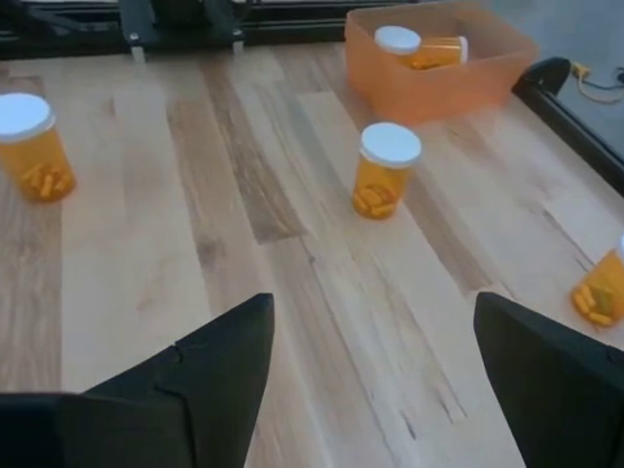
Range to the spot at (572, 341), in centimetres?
The camera is 7.2 cm from the spot at (572, 341).

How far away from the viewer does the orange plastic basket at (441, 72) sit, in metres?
Depth: 0.393 m.

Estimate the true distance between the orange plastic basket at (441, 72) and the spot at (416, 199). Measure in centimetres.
Straight line: 13.0 cm.

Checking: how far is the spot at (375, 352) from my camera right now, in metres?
The spot at (375, 352) sits about 0.272 m away.

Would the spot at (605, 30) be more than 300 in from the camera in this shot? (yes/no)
No.

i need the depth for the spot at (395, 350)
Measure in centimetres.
Its depth is about 27.5 cm.

